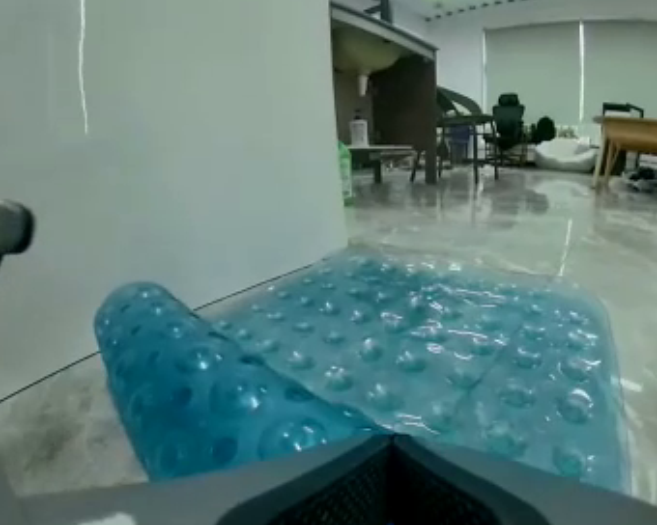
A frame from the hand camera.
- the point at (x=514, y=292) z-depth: 284 millimetres.
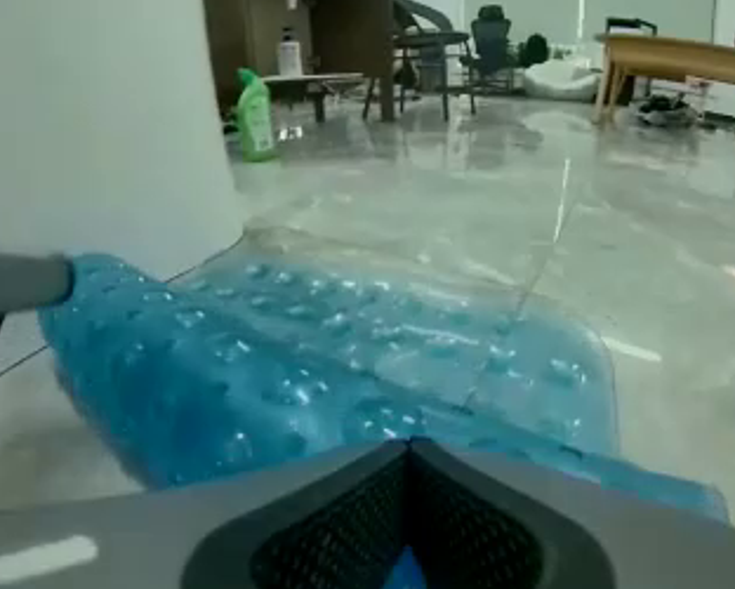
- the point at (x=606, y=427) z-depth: 167 millimetres.
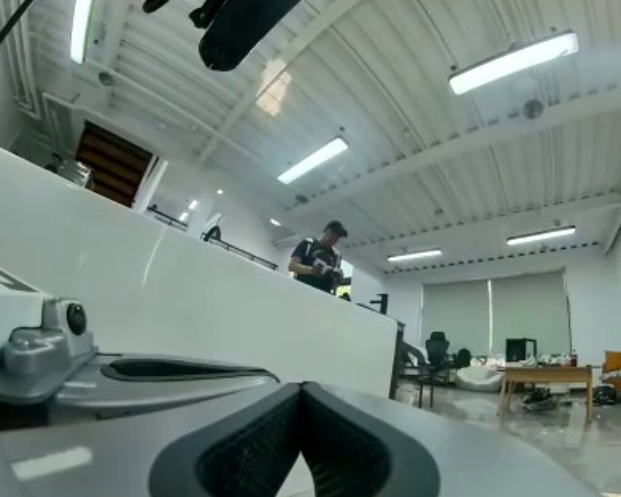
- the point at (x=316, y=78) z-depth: 2341 millimetres.
